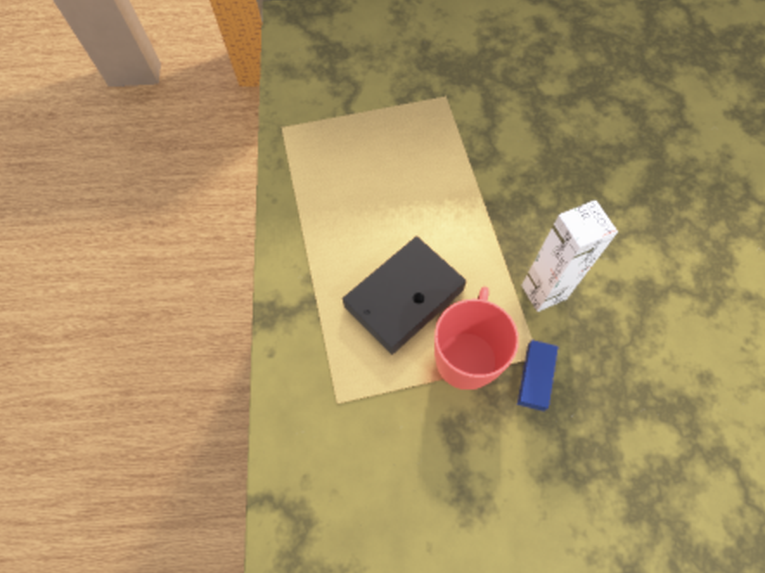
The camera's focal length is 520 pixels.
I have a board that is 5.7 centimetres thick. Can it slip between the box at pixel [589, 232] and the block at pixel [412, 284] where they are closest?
yep

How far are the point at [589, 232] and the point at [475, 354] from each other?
20.9 centimetres

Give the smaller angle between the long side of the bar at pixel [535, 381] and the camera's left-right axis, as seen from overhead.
75 deg

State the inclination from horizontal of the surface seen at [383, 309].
0 deg

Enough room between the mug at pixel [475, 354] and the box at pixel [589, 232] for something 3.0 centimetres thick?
yep

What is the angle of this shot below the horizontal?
64 deg

